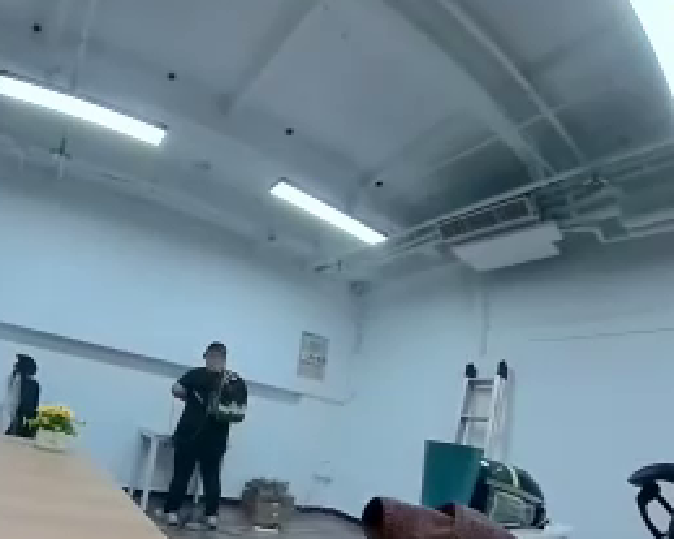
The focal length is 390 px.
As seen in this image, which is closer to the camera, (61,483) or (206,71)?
(61,483)

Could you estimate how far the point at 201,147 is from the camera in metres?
3.427

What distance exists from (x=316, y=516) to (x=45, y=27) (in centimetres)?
538.3

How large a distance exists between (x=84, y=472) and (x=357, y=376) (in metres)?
4.345

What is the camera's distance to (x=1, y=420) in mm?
2396

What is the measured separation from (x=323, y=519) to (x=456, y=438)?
1818 millimetres

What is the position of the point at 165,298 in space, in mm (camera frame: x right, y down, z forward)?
(-1694, 238, 3707)

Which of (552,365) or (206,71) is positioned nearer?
(206,71)

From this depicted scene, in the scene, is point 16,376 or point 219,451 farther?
point 219,451

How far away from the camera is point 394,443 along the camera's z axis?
4.222 m

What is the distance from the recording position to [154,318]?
11.765ft

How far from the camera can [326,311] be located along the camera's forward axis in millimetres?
5110

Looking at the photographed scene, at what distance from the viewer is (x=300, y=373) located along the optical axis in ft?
15.239

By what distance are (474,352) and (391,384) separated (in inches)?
41.33

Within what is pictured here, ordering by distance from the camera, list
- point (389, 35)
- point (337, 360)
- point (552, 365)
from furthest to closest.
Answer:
point (337, 360), point (552, 365), point (389, 35)

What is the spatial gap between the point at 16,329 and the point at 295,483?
3.601 m

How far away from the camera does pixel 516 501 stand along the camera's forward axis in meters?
1.331

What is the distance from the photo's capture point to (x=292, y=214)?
14.459 ft

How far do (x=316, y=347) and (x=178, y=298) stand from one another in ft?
6.131

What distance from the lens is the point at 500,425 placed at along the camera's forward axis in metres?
3.527

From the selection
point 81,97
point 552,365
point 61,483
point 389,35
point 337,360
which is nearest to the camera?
point 61,483

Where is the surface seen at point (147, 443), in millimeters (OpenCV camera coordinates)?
(-1808, 1691, 3267)

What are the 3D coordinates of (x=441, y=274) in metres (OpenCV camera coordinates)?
(1.176, 0.040, 4.731)
